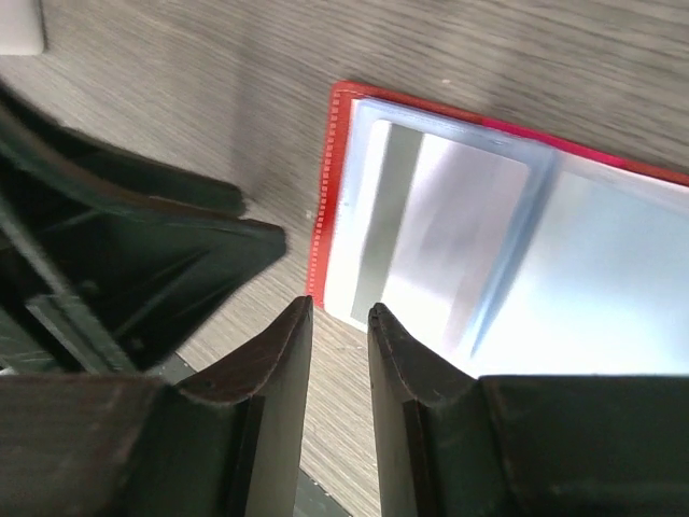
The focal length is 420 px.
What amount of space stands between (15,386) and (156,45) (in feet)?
0.751

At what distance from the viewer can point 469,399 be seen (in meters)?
0.040

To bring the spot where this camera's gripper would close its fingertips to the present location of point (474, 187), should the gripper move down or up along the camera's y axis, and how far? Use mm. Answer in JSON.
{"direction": "up", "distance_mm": 41}

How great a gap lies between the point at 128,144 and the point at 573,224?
252 millimetres

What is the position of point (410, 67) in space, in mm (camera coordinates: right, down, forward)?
(22, -66, 146)

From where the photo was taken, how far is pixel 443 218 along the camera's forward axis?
5.90 inches

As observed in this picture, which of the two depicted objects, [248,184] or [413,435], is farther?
[248,184]

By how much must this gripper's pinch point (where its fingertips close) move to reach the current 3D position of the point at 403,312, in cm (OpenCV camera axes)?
(2.6, 0.5, 2.5)

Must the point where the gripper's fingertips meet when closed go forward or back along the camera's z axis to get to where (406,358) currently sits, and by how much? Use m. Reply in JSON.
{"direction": "back", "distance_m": 0.058}

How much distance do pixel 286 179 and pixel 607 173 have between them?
0.129m

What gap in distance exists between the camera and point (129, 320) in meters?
0.136

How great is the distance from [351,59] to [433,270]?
0.085m

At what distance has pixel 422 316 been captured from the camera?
170 mm

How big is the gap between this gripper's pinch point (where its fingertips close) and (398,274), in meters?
0.033

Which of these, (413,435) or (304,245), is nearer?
(413,435)

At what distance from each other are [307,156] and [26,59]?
0.843 ft

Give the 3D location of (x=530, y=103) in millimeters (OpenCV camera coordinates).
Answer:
(57, -47, 129)

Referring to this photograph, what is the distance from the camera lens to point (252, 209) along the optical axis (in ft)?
0.713

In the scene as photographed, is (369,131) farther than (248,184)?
No

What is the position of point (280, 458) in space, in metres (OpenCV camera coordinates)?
(-0.013, 0.039, 0.081)

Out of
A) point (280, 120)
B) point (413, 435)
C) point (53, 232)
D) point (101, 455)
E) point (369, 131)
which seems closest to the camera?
point (101, 455)

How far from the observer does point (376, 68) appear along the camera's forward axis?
15.3 cm

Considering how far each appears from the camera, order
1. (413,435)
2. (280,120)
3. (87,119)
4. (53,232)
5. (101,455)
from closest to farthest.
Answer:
1. (101,455)
2. (413,435)
3. (53,232)
4. (280,120)
5. (87,119)

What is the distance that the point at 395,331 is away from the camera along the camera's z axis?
11.0cm

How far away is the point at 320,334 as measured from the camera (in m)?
0.221

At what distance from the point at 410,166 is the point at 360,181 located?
23mm

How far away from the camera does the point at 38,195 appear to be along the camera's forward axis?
0.362 ft
